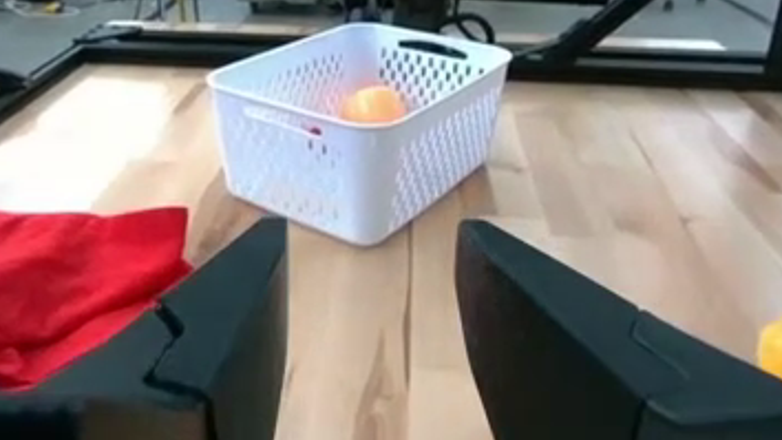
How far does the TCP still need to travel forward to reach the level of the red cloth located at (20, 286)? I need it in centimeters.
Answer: About 22.0 centimeters.
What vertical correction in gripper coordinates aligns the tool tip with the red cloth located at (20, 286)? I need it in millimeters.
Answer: It's 149 millimeters down in the gripper's frame.
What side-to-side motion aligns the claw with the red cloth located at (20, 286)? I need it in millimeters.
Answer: Best guess: 160 millimeters to the left.
